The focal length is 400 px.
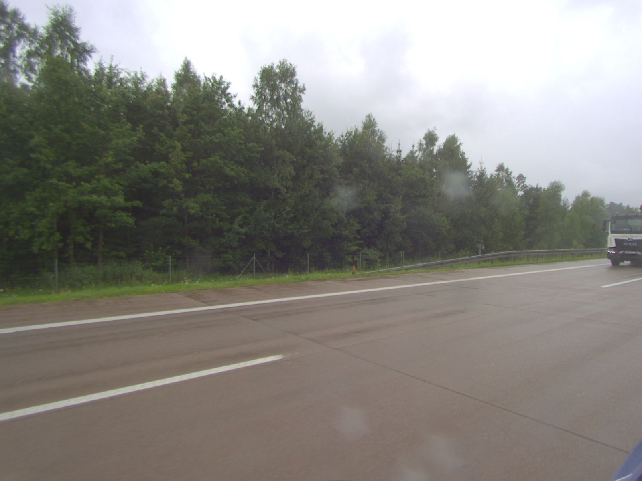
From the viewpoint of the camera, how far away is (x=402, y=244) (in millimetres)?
38285

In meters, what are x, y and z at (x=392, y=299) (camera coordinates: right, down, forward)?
(1.69, 1.34, 9.30)

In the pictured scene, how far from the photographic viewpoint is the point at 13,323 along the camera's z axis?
686 centimetres

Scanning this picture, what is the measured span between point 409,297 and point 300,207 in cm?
1961

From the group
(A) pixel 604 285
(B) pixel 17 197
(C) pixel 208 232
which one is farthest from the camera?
(C) pixel 208 232

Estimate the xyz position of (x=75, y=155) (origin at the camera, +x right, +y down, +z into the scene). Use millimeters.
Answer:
(-13203, -4419, 22056)

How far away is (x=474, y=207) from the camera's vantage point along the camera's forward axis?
46.4 m

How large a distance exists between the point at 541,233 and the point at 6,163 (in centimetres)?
6431

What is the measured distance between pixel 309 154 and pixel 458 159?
78.8 ft

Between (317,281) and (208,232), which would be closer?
(317,281)

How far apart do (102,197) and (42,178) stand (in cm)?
375

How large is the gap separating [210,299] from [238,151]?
2242cm

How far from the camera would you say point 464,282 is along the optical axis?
41.9ft

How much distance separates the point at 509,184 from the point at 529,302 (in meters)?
59.9

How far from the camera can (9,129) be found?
21.2 metres

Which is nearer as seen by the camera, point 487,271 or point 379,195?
point 487,271

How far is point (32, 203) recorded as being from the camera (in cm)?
2003

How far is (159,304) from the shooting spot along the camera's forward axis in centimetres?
890

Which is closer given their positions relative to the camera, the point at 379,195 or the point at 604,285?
the point at 604,285

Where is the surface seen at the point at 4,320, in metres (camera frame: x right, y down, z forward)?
(-5.48, 1.33, 7.21)

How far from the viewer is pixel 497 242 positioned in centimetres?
4868

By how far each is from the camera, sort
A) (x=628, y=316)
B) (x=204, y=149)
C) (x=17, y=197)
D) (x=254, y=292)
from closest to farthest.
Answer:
(x=628, y=316)
(x=254, y=292)
(x=17, y=197)
(x=204, y=149)

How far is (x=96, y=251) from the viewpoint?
2375cm
